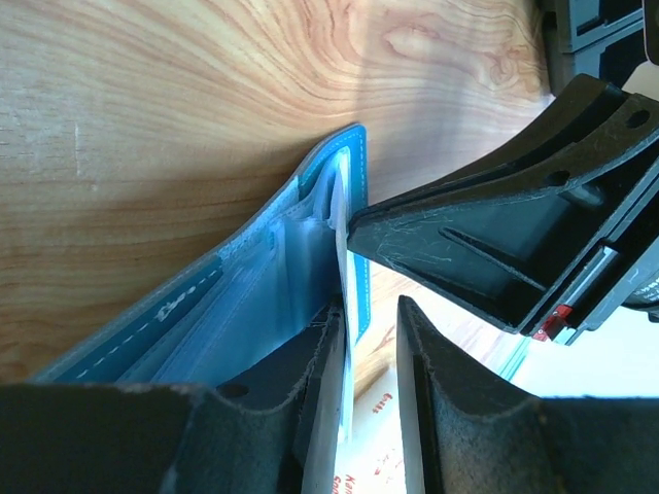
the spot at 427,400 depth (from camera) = 6.9 centimeters
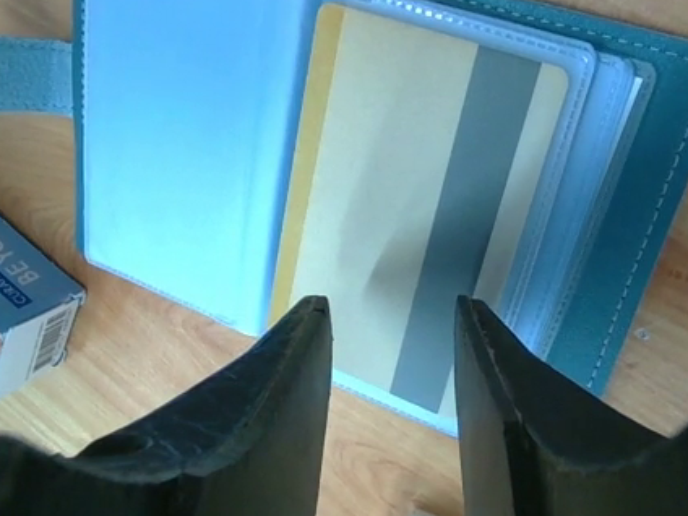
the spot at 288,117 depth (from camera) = 16.0 centimeters
